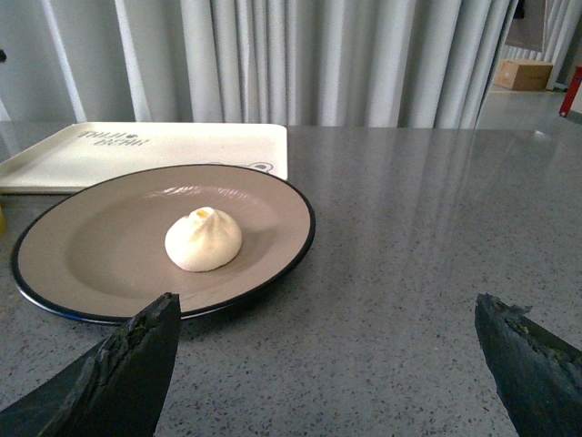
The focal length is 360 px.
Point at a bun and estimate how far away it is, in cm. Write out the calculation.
Position in the image: (202, 238)
Edge pixels: (171, 259), (236, 222)
Size in pixels = √((236 - 171)² + (259 - 222)²) = 75 px
Actual size ≈ 5.8 cm
Depth = focal length × actual size / size in pixels = 360 × 5.8 / 75 = 27.8 cm
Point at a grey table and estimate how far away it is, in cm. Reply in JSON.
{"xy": [436, 274], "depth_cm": 31.7}
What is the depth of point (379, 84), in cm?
69.4
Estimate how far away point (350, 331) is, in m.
0.258
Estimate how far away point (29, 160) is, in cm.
52.3
